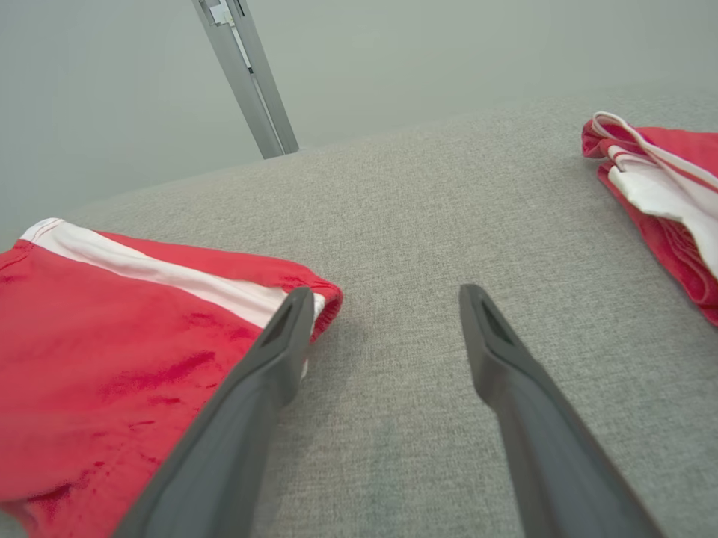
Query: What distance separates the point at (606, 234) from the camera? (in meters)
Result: 0.188 m.
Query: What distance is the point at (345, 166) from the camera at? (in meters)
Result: 0.319 m.
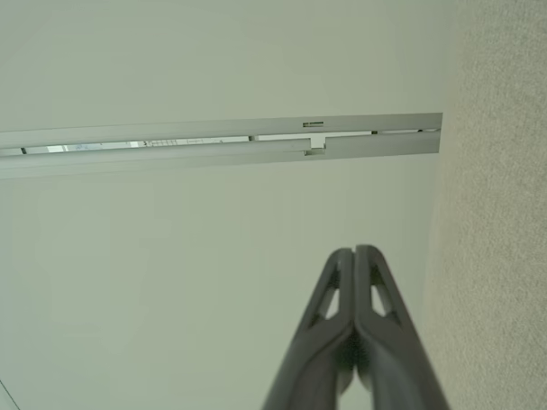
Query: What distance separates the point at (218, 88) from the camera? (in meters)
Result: 0.693 m.
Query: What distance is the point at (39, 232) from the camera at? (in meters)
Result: 0.806 m.
